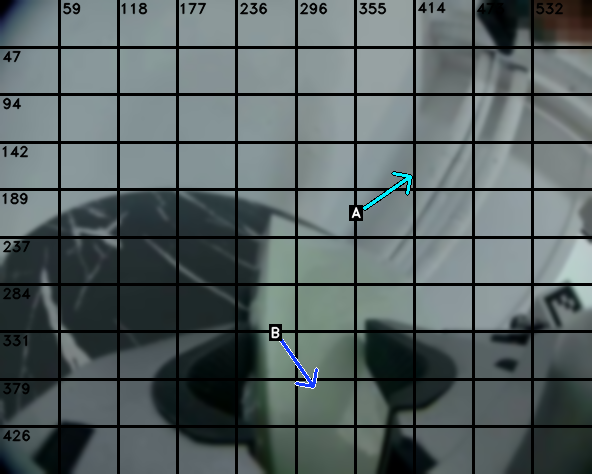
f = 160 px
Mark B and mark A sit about 0.99 m from each other.
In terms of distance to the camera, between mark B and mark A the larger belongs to mark A.
